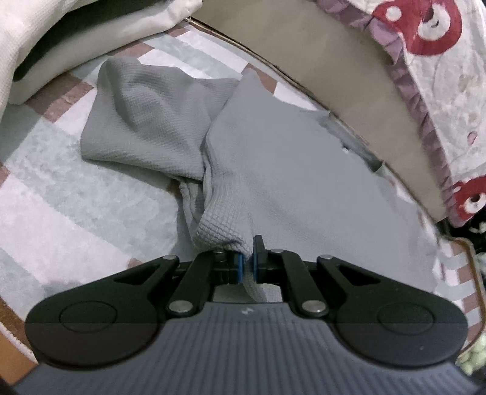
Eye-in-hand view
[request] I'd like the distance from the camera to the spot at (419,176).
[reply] 55.4 cm.
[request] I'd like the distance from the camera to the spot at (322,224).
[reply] 26.0 cm.
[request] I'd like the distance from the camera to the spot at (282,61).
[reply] 44.5 cm.
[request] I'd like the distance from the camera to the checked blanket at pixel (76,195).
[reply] 14.9 cm.
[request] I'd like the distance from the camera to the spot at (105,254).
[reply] 14.4 cm.
